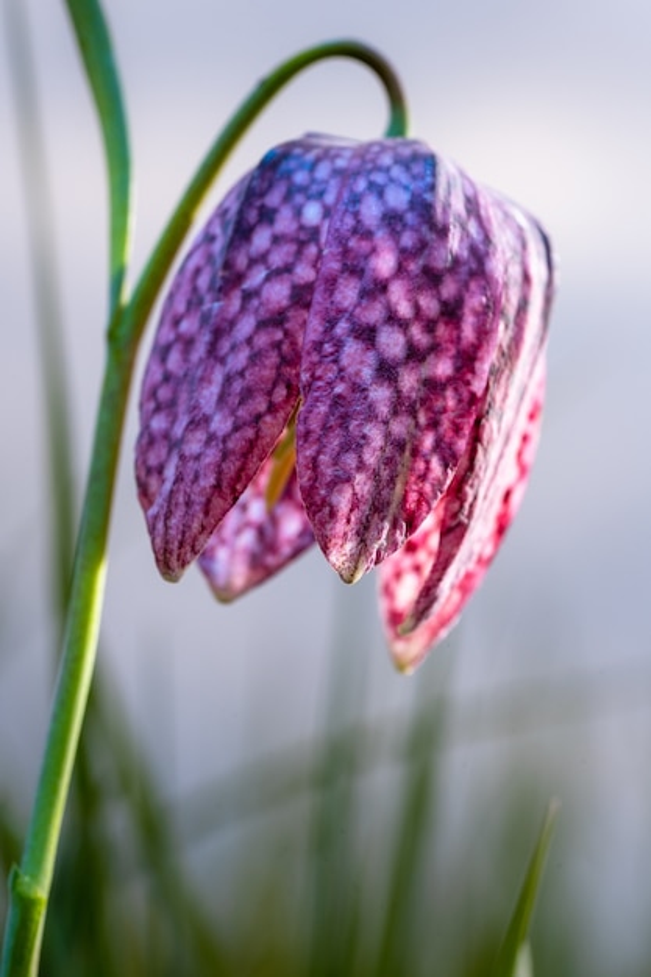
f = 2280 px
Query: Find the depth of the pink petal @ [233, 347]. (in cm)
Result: Approx. 17.2 centimeters.
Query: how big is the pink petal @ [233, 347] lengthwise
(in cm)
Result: Approx. 3.5 centimeters.
